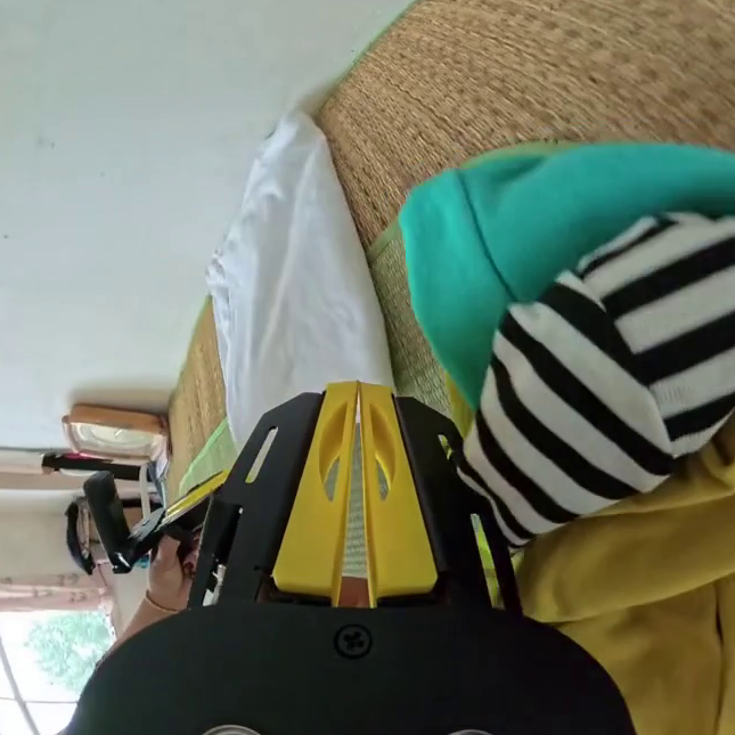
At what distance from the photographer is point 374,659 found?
3.8 centimetres

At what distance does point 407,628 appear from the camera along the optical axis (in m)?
0.043

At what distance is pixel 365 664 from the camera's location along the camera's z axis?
0.122 ft

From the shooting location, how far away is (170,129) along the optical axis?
386 mm

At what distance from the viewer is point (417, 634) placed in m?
0.042

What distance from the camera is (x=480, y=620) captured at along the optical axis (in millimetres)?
44

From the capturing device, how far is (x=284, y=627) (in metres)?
0.042
